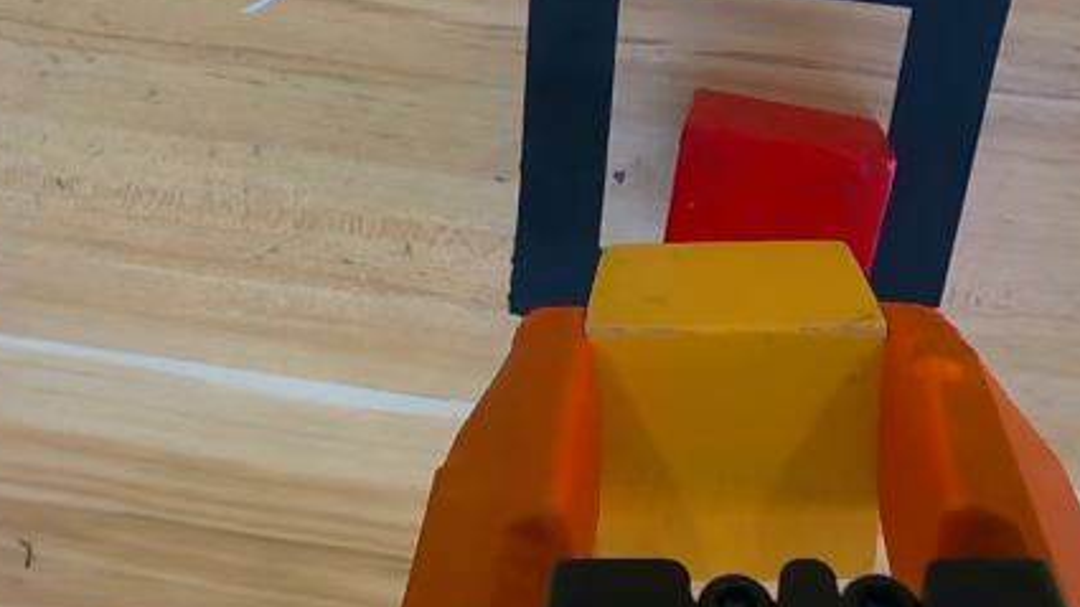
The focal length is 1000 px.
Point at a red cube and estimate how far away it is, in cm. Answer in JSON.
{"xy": [776, 171], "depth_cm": 18.5}
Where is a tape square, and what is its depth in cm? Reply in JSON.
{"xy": [562, 87], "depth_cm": 22.4}
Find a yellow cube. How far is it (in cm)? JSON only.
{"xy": [730, 397], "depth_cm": 13.8}
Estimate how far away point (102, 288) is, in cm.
25.2
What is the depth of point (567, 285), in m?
0.241
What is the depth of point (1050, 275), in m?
0.230
